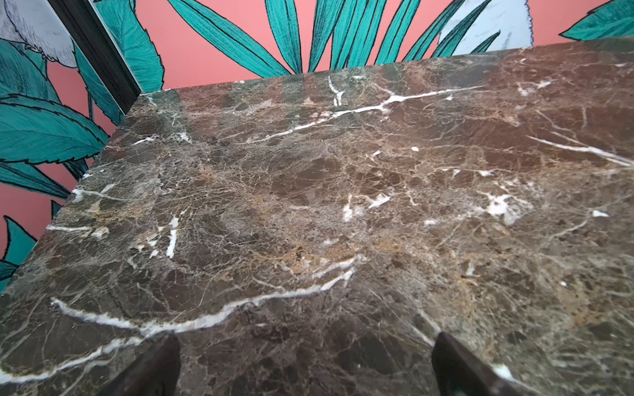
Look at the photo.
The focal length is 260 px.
Report the depth value at the surface at x=248, y=120. [centimeters] Reply in plain English. Roughly 31.1cm from the viewpoint.
Check whether the distance from the camera to the surface at x=184, y=43 is below 58cm. yes
Which one is closer to the lens, the surface at x=567, y=185 or the surface at x=265, y=311, in this image? Reply in plain English. Closer: the surface at x=265, y=311
Please report the distance between the lens and the surface at x=41, y=302. [centimeters] Reply in plain English. 18.4cm from the camera.
